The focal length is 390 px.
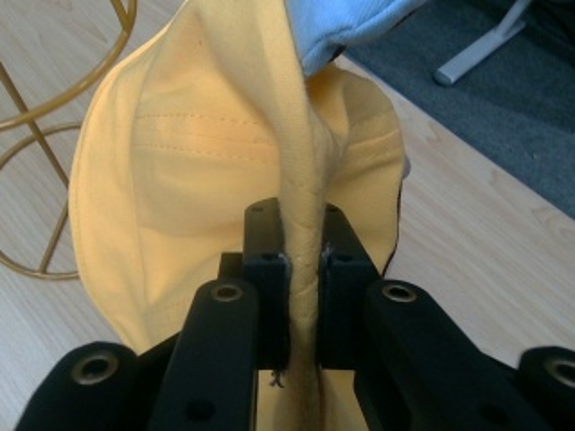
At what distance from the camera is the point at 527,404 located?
0.052 meters

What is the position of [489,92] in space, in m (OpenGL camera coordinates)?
(0.678, 0.416, -1.384)

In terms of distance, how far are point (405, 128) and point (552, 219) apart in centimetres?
16.5

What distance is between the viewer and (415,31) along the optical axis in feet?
4.873

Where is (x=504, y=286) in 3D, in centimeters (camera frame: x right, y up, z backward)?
(18.8, -6.2, -36.0)

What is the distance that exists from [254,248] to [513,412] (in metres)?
0.051

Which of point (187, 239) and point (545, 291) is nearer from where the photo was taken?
point (187, 239)

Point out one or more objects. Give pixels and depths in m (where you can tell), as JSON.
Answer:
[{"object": "wire stand", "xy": [24, 115]}, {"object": "yellow hat", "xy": [185, 169], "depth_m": 0.140}]

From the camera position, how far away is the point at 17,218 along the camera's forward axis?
0.314 meters

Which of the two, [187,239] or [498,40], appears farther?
[498,40]

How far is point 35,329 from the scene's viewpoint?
0.277m

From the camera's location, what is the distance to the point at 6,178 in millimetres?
328

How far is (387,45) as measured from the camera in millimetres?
1425

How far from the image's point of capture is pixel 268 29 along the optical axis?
89 millimetres

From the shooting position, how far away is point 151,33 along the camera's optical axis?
438 mm

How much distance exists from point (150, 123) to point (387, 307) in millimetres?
118

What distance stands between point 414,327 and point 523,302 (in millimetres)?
347

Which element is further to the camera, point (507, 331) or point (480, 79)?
point (480, 79)
